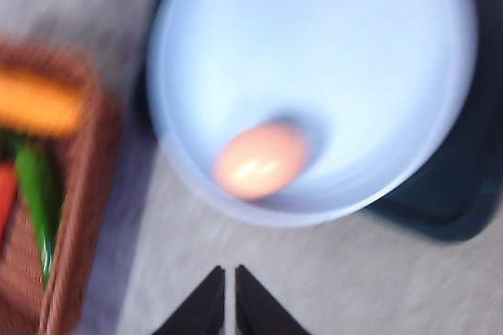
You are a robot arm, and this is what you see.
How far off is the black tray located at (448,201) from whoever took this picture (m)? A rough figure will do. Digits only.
0.23

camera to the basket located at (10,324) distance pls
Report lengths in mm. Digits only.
419

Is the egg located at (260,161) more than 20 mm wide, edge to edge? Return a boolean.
true

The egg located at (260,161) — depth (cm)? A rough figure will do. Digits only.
24

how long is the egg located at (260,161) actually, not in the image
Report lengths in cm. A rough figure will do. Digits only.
6

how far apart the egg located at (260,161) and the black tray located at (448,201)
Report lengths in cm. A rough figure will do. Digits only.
11

